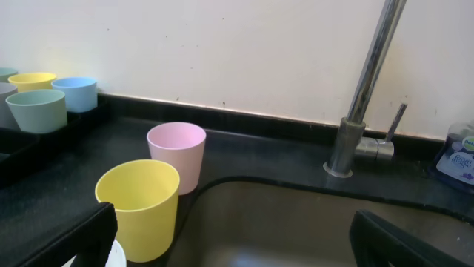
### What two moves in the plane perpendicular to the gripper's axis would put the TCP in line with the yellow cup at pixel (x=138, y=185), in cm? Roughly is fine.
11 to the left, then 10 down

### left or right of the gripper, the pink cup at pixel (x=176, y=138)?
left

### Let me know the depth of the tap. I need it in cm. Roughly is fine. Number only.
38

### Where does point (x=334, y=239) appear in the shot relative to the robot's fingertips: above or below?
Below

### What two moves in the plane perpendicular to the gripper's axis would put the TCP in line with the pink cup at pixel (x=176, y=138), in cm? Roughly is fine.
9 to the left, then 10 down

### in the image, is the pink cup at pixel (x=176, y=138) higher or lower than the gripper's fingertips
Higher

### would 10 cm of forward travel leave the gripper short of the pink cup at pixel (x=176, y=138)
Yes

